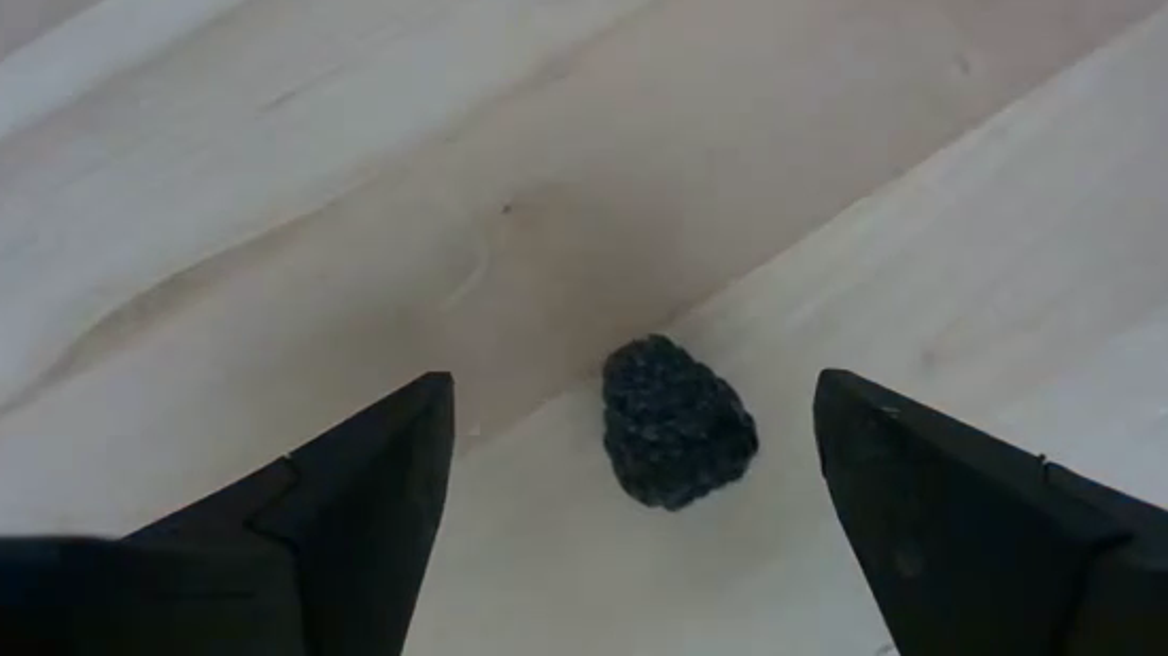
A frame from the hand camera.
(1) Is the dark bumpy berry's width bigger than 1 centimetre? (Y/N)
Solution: Y
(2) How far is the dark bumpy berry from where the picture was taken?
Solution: 10.8 centimetres
